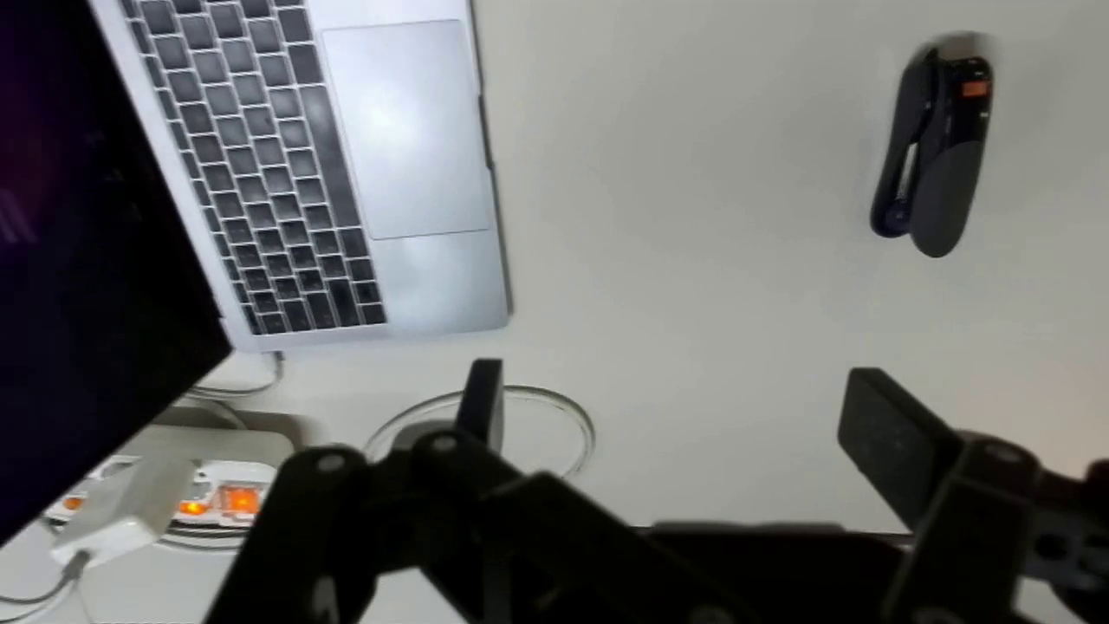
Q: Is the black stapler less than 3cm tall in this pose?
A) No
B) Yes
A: A)
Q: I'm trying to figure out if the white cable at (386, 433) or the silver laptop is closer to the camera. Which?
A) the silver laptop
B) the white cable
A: A)
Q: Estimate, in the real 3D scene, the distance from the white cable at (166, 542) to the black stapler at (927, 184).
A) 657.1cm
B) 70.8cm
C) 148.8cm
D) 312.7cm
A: B)
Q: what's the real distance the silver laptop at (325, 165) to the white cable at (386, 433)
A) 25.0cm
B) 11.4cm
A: A)
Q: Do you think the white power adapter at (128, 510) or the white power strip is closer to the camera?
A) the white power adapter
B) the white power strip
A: A)
